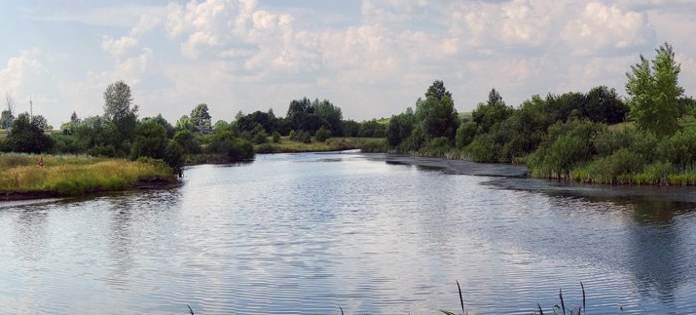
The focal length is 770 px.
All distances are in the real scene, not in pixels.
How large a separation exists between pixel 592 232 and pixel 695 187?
1565 centimetres

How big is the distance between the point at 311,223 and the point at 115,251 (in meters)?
6.76

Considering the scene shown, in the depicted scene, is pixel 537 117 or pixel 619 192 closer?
pixel 619 192

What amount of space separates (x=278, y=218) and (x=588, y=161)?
884 inches

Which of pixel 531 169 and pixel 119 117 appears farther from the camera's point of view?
pixel 119 117

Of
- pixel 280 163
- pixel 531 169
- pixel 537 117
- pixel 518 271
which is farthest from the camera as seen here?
pixel 280 163

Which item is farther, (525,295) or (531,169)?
(531,169)

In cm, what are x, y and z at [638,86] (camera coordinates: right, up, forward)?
(1871, 464, 4732)

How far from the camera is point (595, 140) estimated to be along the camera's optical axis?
4327cm

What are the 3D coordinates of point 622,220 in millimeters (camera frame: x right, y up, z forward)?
(8780, -2027, 23438)

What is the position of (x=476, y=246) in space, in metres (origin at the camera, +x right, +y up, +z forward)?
(3.35, -2.31, 19.61)

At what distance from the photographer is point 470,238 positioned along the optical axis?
2117 centimetres

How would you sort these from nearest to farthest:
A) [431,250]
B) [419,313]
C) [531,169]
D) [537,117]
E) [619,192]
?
[419,313], [431,250], [619,192], [531,169], [537,117]

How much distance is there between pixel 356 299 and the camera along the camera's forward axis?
44.7 feet

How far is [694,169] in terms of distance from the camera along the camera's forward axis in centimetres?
3662

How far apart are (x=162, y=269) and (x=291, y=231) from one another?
6639 millimetres

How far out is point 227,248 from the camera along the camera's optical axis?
21.4 meters

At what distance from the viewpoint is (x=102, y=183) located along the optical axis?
1789 inches

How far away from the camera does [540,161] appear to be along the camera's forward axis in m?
47.9

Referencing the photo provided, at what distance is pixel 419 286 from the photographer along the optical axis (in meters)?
14.6

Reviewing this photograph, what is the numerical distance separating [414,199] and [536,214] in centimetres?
931

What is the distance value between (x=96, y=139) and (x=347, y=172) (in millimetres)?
22097

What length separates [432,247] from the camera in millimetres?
19845
